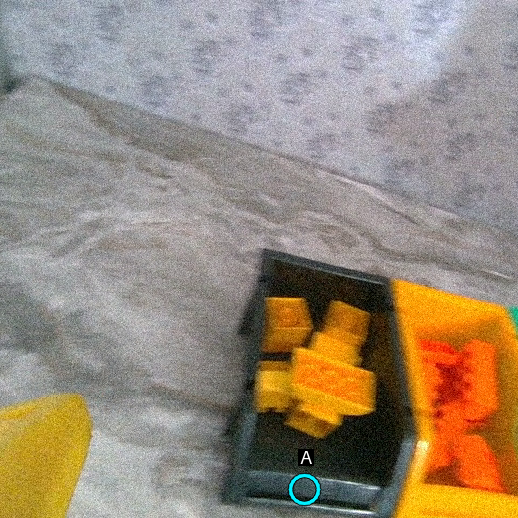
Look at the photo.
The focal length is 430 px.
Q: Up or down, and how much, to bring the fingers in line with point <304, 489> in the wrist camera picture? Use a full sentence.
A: Viewed through the wrist-mounted camera, point <304, 489> is displaced vertically from the gripper's boresight by 7.2 inches down.
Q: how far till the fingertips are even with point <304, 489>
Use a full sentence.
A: Only counting the approach direction, point <304, 489> is forward of the fingertip plane by 4.6 inches.
